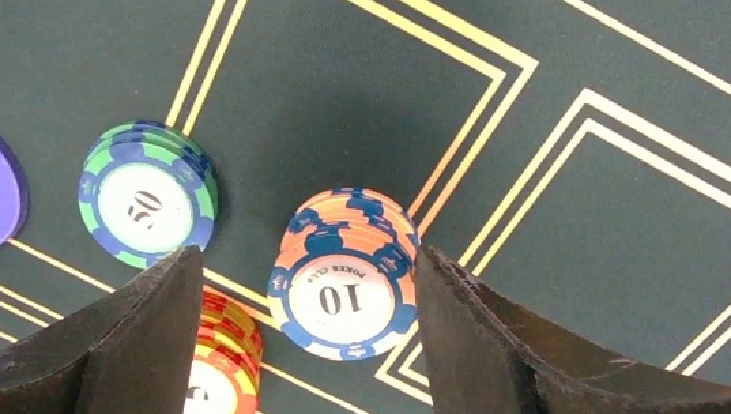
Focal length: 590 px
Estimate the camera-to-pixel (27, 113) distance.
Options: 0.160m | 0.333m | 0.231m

0.160m

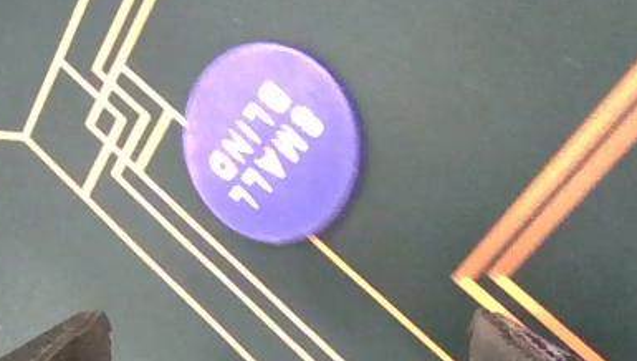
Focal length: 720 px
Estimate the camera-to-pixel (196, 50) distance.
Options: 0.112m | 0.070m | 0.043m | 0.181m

0.181m

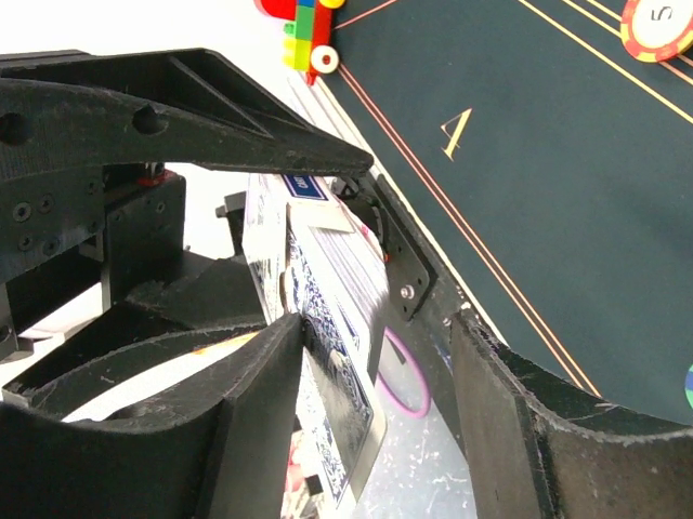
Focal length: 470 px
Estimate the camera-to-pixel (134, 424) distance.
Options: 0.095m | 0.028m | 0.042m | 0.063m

0.063m

